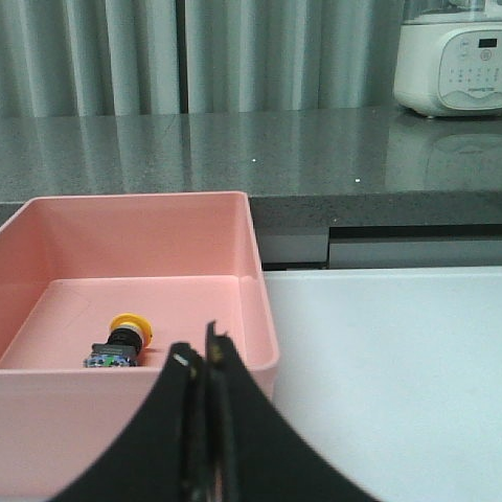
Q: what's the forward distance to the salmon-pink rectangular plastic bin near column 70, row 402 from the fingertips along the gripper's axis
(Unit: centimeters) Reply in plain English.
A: Looking down the gripper's axis, the fingertips are behind the salmon-pink rectangular plastic bin near column 70, row 402 by 14.2cm.
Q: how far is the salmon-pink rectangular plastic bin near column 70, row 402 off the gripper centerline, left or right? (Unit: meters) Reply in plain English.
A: To be in line with the salmon-pink rectangular plastic bin near column 70, row 402, the fingertips should slide 0.073m to the left.
